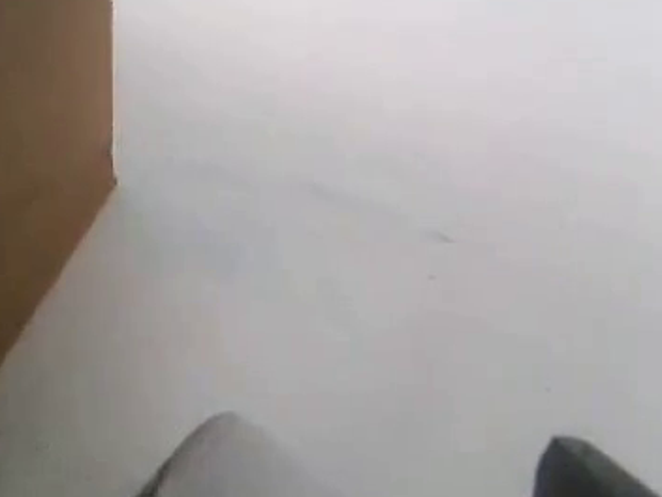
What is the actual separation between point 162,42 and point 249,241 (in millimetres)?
79

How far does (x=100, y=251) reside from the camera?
274mm

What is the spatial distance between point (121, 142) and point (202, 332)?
6.9cm

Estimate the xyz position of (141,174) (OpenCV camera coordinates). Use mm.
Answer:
(-59, -23, 289)

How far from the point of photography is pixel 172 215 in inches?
11.18

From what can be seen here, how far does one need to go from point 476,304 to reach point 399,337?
28mm

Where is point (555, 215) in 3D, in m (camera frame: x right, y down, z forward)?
(0.073, -0.011, 0.309)

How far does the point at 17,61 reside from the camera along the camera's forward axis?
0.175 metres

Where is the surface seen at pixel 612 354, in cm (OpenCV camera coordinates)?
(8.6, 3.3, 29.0)

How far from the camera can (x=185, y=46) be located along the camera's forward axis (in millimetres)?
313

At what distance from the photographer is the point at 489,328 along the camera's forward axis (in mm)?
286

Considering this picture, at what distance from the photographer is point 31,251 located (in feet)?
0.770

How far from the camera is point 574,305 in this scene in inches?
11.61

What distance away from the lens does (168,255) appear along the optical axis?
278 mm

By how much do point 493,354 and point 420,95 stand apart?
0.095 meters

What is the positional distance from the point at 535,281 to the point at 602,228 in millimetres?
32

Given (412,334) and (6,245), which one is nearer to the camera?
(6,245)

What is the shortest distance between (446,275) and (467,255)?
1.1 cm

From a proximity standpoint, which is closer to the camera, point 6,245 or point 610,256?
point 6,245

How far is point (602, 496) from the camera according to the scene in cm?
10.7

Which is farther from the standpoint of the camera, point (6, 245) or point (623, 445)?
point (623, 445)
